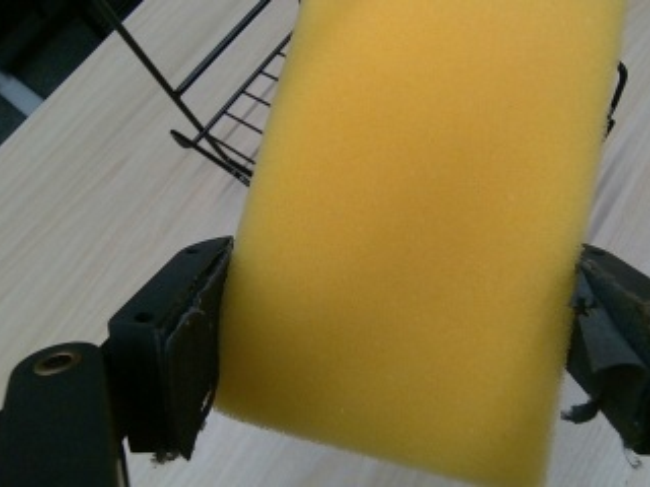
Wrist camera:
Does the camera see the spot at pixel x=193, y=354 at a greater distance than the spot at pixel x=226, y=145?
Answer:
nope
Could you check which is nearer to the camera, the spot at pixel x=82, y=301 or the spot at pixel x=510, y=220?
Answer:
spot at pixel x=510, y=220
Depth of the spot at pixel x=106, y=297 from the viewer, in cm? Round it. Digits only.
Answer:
29
